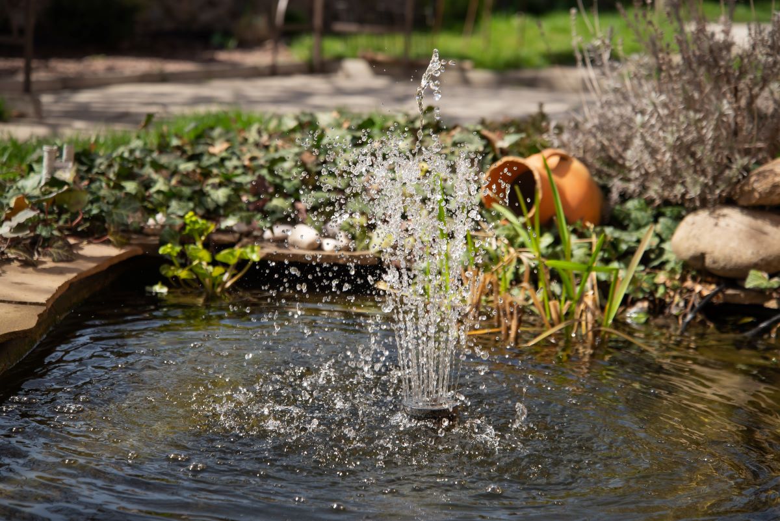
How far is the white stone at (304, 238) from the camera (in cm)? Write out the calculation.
Opposite edges: (287, 239), (320, 239)
Actual span: about 17.6 cm
Span in the image = 320 - 287 = 33 px
Focal length: about 910 px
Depth = focal length * actual span / span in the image = 910 * 17.6 / 33 = 485.3 cm
